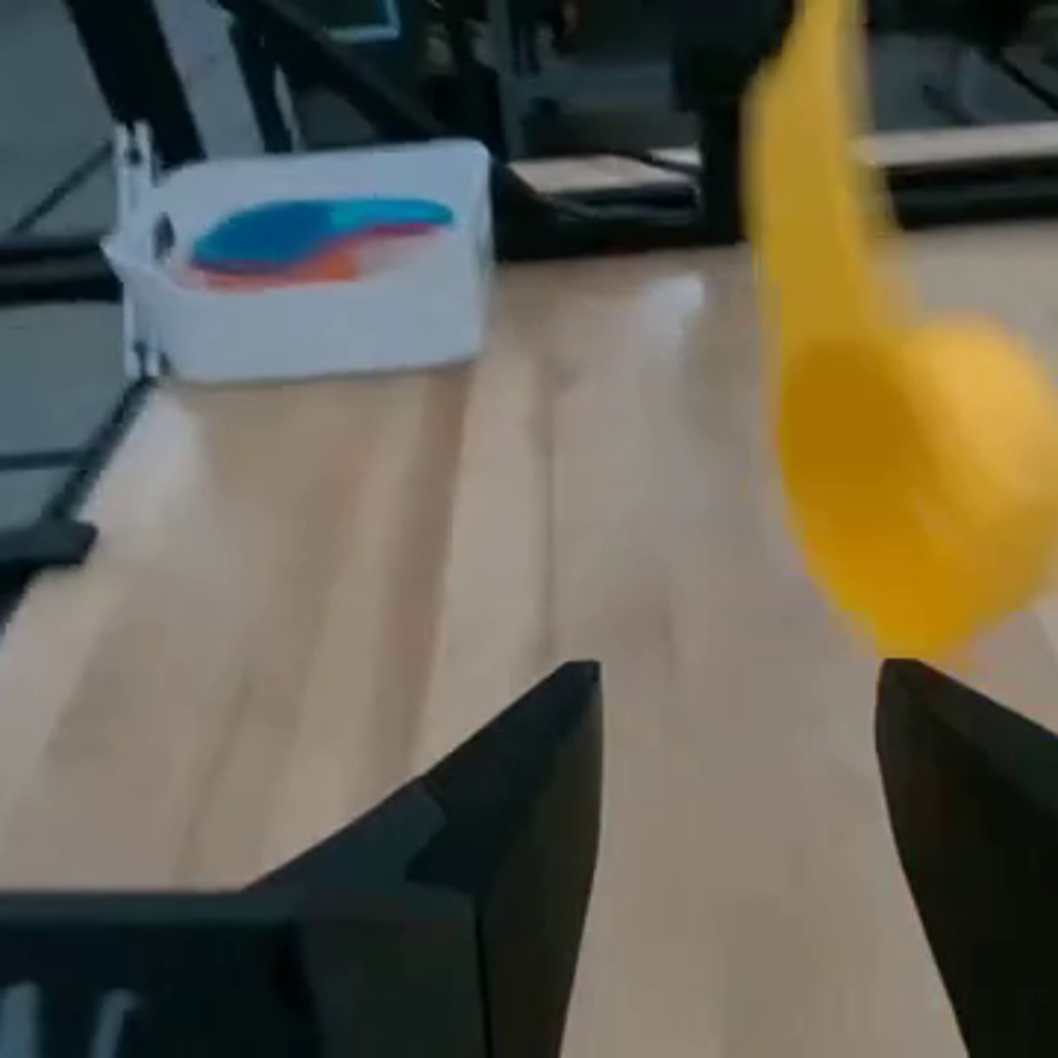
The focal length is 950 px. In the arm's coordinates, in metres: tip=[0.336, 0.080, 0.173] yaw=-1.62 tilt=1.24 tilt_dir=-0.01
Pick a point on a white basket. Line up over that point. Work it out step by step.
White basket: pixel (389, 321)
Spot straight below the gripper: below the picture
Gap right in the picture ≈ -0.160 m
Gap up in the picture ≈ 0.376 m
Picture right, in the arm's axes = (cos(yaw), sin(yaw)) = (cos(-1.62), sin(-1.62)) = (-0.049, -0.999)
Picture up, in the arm's axes = (-sin(yaw), cos(yaw)) = (0.999, -0.049)
Move = gap right · picture right + gap up · picture up = -0.160 · (-0.049, -0.999) + 0.376 · (0.999, -0.049) = (0.383, 0.141) m
Target = tip + move = (0.336, 0.080) + (0.383, 0.141) = (0.719, 0.221) m
Distance to move = √(0.383² + 0.141²) = 0.408 m
Lined up before moving (within 0.02 m)? 0.408 ≥ 0.02, so no
